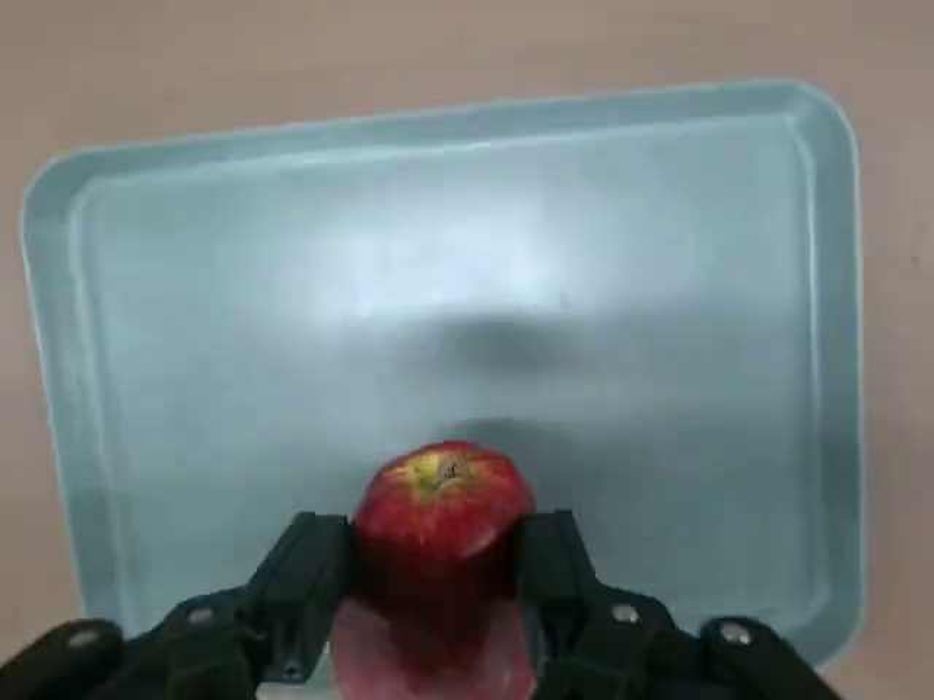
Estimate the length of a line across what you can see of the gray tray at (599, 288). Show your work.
Real span ≈ 35.8 cm
Edges: (45, 383), (858, 370)
Span in pixels = √((858 − 45)² + (383 − 370)²) = 813 px
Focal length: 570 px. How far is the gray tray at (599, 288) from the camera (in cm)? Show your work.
Depth = focal length × real span / span in pixels = 570 × 35.8 / 813 = 25.1 cm
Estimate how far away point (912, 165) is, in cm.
23.5
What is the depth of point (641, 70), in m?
0.238
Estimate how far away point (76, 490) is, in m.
0.265
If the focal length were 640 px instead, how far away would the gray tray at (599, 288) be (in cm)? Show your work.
Depth = focal length × real span / span in pixels = 640 × 35.8 / 813 = 28.2 cm
